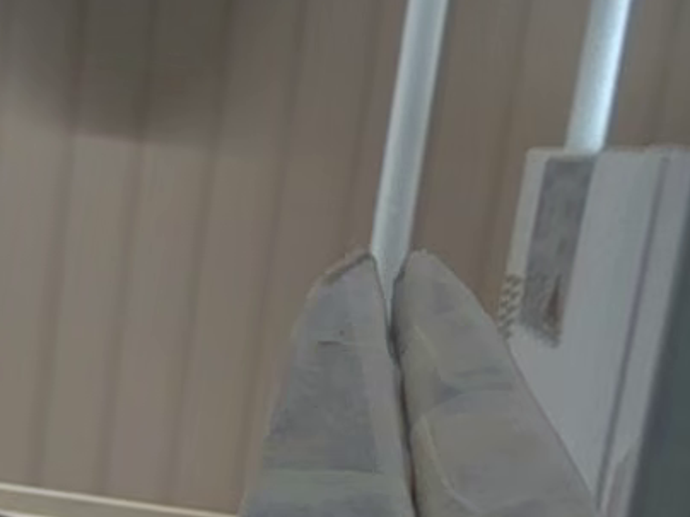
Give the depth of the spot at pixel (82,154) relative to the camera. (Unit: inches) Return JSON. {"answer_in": 45.3}
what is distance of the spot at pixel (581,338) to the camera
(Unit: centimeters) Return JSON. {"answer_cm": 70.2}
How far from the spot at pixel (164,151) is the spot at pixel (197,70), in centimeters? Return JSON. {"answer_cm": 8.7}
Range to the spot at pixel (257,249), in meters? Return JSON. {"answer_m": 1.177}
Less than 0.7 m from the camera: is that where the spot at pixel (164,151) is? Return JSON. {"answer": false}
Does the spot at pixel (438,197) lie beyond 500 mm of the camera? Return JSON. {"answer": true}
